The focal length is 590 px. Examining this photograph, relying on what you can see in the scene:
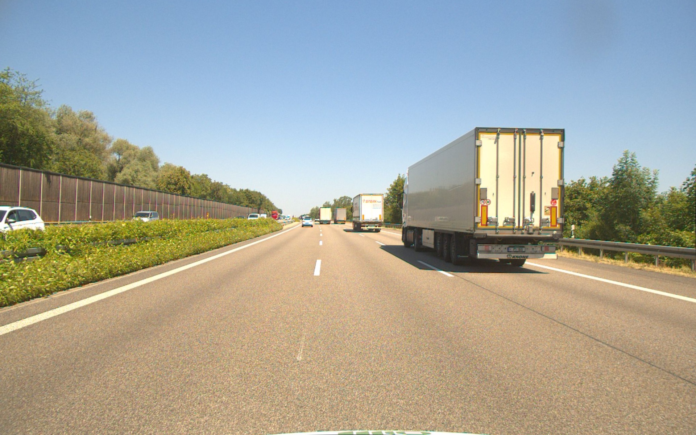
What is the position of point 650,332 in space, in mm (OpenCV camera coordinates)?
(4129, 1564, 8133)

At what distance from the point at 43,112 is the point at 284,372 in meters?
59.9

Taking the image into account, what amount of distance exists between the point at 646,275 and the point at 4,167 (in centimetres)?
5005

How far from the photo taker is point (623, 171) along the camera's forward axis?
1065 inches

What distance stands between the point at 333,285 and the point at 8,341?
291 inches

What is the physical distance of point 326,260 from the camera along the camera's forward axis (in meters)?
21.8

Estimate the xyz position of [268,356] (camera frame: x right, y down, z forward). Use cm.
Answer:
(-96, 153, 658)

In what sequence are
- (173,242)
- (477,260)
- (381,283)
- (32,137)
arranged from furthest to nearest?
(32,137) → (173,242) → (477,260) → (381,283)

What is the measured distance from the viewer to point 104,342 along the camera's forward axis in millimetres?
7221

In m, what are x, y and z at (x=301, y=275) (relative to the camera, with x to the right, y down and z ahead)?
(-1.43, 1.59, 15.83)

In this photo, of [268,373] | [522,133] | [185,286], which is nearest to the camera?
[268,373]

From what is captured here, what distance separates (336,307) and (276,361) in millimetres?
3789

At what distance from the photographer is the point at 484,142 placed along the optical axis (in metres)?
15.9

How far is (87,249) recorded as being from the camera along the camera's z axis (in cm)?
1535

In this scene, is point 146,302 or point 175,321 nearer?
point 175,321

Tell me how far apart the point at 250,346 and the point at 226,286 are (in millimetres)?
6273

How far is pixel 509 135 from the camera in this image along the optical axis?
15738 millimetres

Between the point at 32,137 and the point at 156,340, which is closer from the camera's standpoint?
the point at 156,340

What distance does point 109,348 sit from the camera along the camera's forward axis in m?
6.90

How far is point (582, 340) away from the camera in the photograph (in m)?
7.51

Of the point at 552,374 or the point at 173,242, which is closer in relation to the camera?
the point at 552,374

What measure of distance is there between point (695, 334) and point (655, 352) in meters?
1.56

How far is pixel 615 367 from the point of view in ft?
20.1
